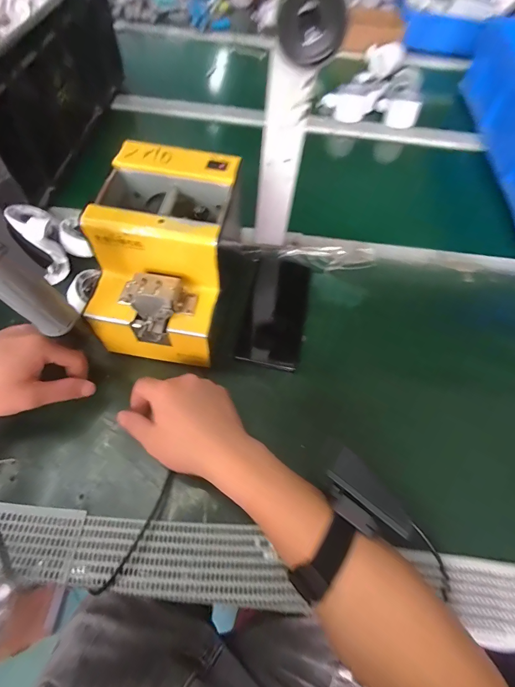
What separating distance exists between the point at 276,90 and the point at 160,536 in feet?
1.376

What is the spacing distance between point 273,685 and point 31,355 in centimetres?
43.6

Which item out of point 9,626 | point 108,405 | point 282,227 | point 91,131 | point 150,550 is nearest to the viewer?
point 150,550

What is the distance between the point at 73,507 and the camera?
31.3 cm

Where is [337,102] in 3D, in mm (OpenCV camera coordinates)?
(156, -468, 655)

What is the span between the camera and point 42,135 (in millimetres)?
478

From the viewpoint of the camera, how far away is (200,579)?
0.290 m

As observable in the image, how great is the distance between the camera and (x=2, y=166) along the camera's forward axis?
1.389 feet

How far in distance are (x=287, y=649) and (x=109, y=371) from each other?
0.387 m

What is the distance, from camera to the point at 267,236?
0.460m

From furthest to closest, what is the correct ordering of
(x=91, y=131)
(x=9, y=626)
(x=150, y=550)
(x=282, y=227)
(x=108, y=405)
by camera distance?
(x=9, y=626)
(x=91, y=131)
(x=282, y=227)
(x=108, y=405)
(x=150, y=550)

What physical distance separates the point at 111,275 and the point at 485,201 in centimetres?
71.1

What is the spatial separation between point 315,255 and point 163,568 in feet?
1.311

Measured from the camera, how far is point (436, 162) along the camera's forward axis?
2.301 feet

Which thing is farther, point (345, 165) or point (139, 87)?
point (139, 87)

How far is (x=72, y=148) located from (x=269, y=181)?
38.4cm

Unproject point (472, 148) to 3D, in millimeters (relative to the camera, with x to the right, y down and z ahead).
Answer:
(417, -378, 654)

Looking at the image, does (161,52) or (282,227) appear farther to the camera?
(161,52)

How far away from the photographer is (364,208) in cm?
71.8

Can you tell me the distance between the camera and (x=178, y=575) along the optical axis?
0.951 ft

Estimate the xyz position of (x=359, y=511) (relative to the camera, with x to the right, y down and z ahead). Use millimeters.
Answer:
(75, 124, 249)

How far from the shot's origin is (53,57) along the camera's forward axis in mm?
488

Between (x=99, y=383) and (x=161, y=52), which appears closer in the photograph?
(x=99, y=383)
